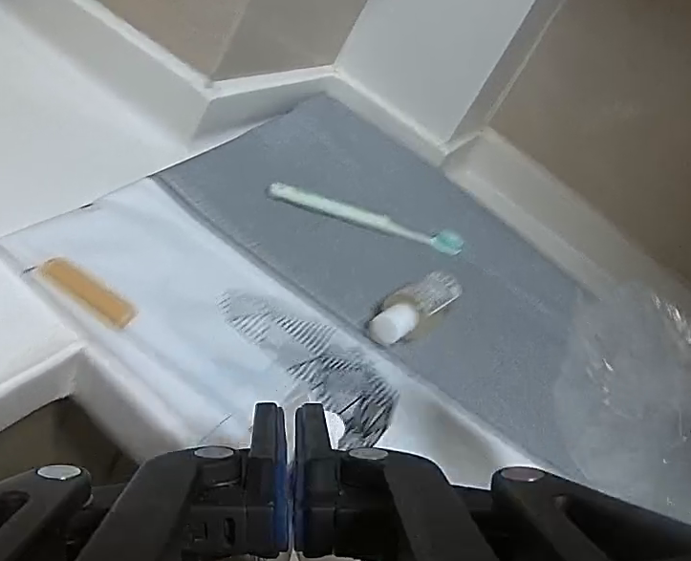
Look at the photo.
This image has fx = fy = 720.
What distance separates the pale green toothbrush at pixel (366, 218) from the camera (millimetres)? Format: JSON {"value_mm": 594}
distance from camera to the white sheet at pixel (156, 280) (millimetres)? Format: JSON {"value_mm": 414}
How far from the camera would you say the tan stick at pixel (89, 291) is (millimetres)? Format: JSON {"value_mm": 374}
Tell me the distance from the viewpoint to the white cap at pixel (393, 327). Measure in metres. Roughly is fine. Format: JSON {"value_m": 0.49}
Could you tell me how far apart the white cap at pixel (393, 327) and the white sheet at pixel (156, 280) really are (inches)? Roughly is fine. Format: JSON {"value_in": 7}
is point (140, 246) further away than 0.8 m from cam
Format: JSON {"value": false}
